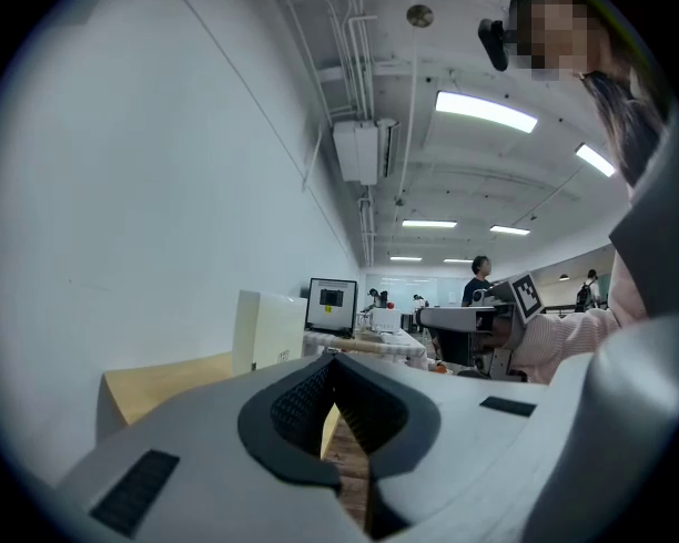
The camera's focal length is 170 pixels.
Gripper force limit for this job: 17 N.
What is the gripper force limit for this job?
The gripper force limit is 17 N.
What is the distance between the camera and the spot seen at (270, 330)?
roughly 12.4 in
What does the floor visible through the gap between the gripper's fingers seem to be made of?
Brown wood or wood-look planks
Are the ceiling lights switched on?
Yes, they are lit.
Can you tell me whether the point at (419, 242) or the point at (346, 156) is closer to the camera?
the point at (346, 156)
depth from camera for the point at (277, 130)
roughly 33.5 in
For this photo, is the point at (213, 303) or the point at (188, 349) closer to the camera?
the point at (188, 349)
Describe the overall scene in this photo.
A wide fisheye view shows a large, bright room with pale walls, exposed pipes and long ceiling lights. A grey and black gripper fills the foreground, with a pale box and a table of items beyond it. A person stands close by on the right, and other people are further back.
